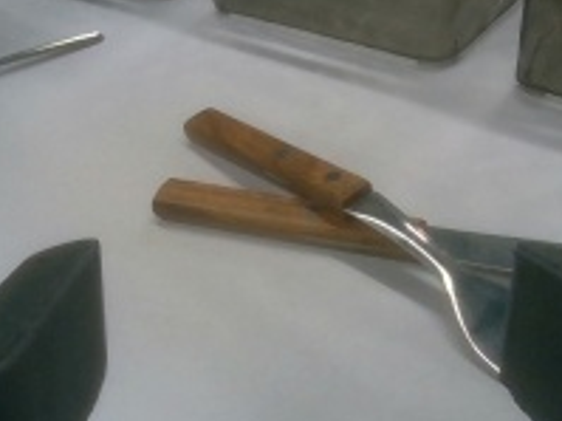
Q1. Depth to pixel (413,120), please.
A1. Maybe 0.248 meters.

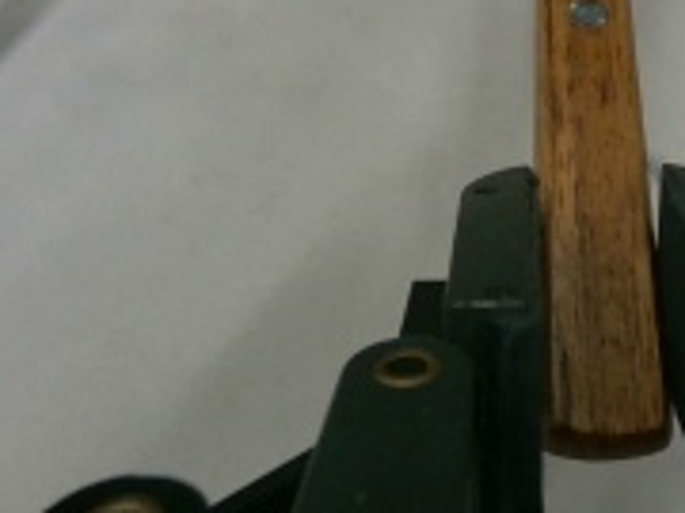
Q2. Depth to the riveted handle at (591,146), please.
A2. Maybe 0.090 meters.

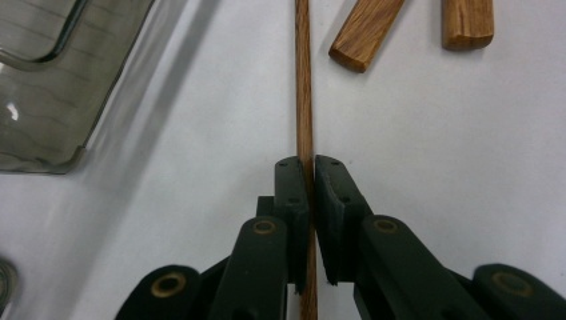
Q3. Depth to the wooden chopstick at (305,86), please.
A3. Maybe 0.115 meters.

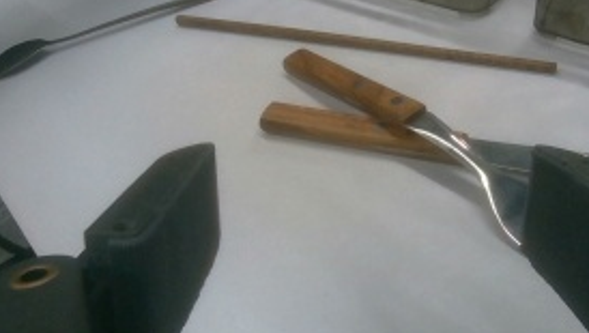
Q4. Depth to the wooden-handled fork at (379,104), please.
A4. Maybe 0.201 meters.

